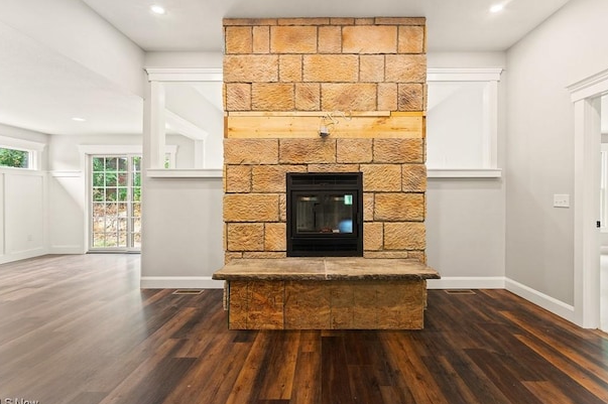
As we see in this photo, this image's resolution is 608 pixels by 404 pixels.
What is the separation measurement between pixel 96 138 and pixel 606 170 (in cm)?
1056

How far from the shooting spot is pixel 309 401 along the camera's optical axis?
171cm

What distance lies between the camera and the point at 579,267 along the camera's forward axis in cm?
272

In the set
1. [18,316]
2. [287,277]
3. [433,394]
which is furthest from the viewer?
[18,316]

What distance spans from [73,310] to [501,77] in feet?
16.8

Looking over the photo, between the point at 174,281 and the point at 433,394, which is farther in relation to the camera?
the point at 174,281

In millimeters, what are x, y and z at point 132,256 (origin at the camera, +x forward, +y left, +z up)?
(6191, 3224, -1022)

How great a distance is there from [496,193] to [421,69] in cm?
176

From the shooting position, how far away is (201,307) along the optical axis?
10.4ft

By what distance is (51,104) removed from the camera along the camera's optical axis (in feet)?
14.9

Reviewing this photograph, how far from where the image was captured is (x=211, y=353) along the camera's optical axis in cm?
225

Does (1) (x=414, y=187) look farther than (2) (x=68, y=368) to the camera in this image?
Yes

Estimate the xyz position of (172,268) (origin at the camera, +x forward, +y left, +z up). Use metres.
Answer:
(3.83, 1.53, -0.77)

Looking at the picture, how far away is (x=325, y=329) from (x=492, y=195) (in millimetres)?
2544

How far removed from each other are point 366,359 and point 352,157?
1.72 m

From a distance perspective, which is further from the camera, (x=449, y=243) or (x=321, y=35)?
(x=449, y=243)

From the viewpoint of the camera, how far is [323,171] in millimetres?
3080

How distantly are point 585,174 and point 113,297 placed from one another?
4.64 meters

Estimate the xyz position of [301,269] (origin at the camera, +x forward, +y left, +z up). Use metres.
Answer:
(2.65, 0.01, -0.55)

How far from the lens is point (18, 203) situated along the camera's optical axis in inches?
236

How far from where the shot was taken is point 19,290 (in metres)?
3.84

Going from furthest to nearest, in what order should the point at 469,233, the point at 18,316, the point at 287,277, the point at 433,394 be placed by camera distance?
1. the point at 469,233
2. the point at 18,316
3. the point at 287,277
4. the point at 433,394

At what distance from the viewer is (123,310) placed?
3.09m
